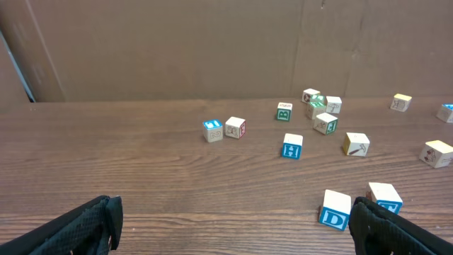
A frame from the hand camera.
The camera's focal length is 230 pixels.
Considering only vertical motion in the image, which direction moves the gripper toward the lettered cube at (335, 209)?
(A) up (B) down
B
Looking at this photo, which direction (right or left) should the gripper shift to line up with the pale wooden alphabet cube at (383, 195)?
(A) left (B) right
B
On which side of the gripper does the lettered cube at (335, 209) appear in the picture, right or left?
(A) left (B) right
B
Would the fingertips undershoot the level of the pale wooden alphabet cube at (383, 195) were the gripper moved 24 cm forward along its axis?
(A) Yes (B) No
B
